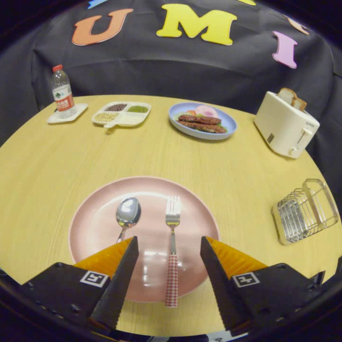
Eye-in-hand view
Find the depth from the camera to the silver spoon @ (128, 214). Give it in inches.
Depth: 8.4 inches.
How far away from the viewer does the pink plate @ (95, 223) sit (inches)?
Roughly 7.6 inches.
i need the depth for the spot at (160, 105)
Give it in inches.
Roughly 20.0 inches.
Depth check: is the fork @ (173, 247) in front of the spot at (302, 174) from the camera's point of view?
yes
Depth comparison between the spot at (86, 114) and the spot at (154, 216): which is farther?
the spot at (86, 114)
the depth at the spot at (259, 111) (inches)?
That's 18.3 inches.
